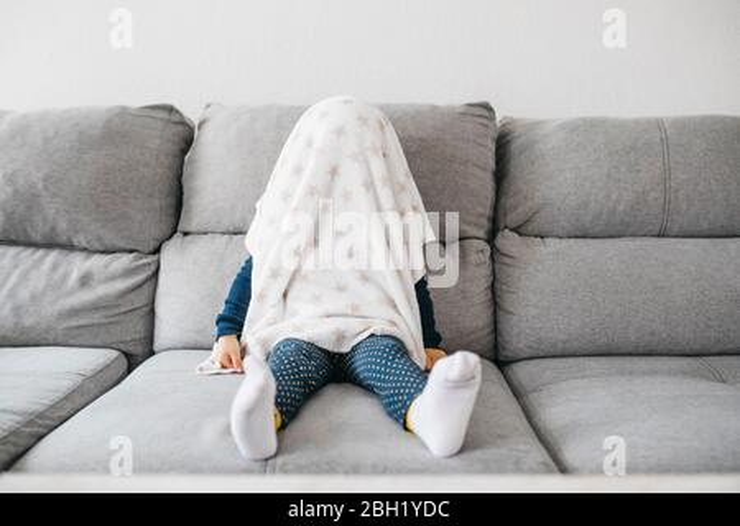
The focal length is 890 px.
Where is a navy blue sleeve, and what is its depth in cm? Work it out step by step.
Position in the image: (235, 303)
Edge pixels: (219, 337), (250, 257)
Apparent span = sqrt((250 - 219)^2 + (337 - 257)^2) = 86 px
True span: about 15.4 cm
Distance from the camera = focal length * true span / apparent span = 890 * 15.4 / 86 = 159.4 cm
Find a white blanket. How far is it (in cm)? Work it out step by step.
Position in the image: (337, 235)
Edge pixels: (324, 347), (351, 97)
Apparent span = sqrt((351 - 324)^2 + (347 - 97)^2) = 251 px
True span: about 45.6 cm
Distance from the camera = focal length * true span / apparent span = 890 * 45.6 / 251 = 161.7 cm
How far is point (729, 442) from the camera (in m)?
1.289
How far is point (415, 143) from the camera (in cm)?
173.8
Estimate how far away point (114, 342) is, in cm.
169.6
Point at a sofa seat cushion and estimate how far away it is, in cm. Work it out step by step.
Position in the image: (309, 444)
Edge pixels: (38, 444), (541, 449)
Apparent span = sqrt((541 - 38)^2 + (449 - 444)^2) = 503 px
True span: about 74.5 cm
Distance from the camera = focal length * true span / apparent span = 890 * 74.5 / 503 = 131.8 cm
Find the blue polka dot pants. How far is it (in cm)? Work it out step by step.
Position in the image: (349, 367)
Edge pixels: (270, 369), (426, 375)
Apparent span = sqrt((426 - 270)^2 + (375 - 369)^2) = 156 px
True span: about 24.9 cm
Distance from the camera = focal length * true span / apparent span = 890 * 24.9 / 156 = 142.1 cm
